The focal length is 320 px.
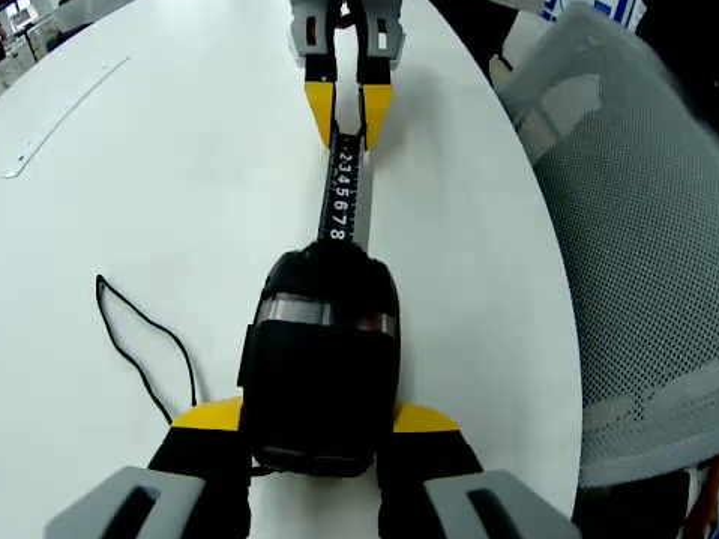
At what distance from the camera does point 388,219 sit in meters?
0.213

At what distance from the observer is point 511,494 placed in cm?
5.6

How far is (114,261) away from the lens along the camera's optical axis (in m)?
0.170

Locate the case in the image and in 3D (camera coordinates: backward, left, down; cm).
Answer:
(317, 359), at (-9.0, 1.2, 2.6)

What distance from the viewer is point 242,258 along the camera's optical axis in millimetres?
185

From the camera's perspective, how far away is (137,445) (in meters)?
0.120

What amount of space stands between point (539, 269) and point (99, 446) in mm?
309

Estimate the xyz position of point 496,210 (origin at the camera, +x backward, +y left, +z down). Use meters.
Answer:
(-0.231, -0.108, -0.045)

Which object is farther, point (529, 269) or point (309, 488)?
point (529, 269)

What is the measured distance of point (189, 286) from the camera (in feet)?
0.561

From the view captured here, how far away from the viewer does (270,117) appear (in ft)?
0.847

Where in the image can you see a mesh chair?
(643,239)

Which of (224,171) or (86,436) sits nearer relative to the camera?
(86,436)

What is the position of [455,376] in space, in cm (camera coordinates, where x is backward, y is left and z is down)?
(-16.5, -5.4, 5.9)

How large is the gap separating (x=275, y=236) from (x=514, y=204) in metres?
0.189

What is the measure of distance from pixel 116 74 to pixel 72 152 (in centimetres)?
20.8

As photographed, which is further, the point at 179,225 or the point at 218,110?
the point at 218,110

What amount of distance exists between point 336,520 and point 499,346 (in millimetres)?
133

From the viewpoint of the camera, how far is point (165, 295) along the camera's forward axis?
16.6cm
